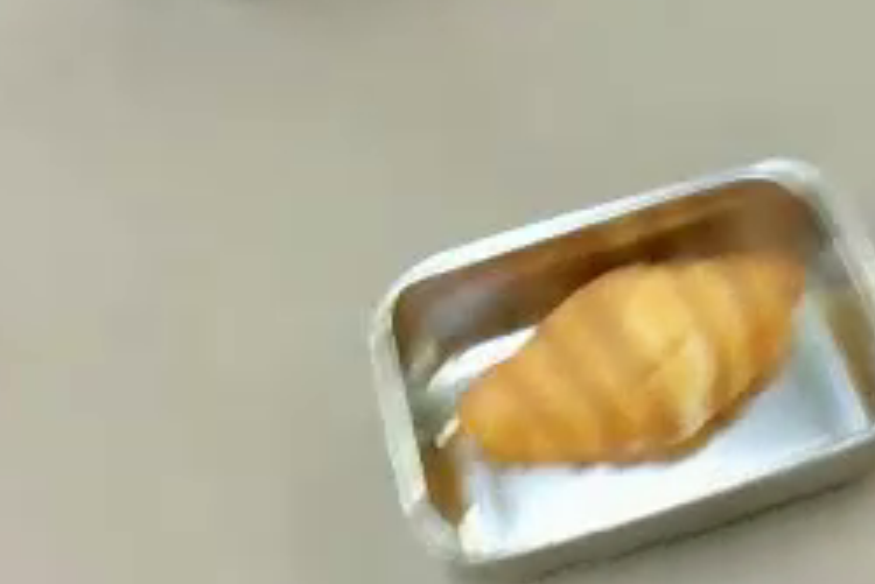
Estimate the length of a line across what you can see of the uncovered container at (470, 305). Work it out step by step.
True size ≈ 12.8 cm
Opposite edges: (599, 209), (687, 533)
Size in the image = √((687 − 599)² + (533 − 209)²) = 336 px
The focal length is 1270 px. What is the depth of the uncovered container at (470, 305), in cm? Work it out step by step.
Distance = focal length × true size ÷ size in the image = 1270 × 12.8 ÷ 336 = 48.4 cm
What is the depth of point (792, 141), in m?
0.556
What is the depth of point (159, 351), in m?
0.567
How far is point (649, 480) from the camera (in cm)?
48.0
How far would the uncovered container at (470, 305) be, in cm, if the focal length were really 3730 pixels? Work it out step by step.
Distance = focal length × true size ÷ size in the image = 3730 × 12.8 ÷ 336 = 142.1 cm
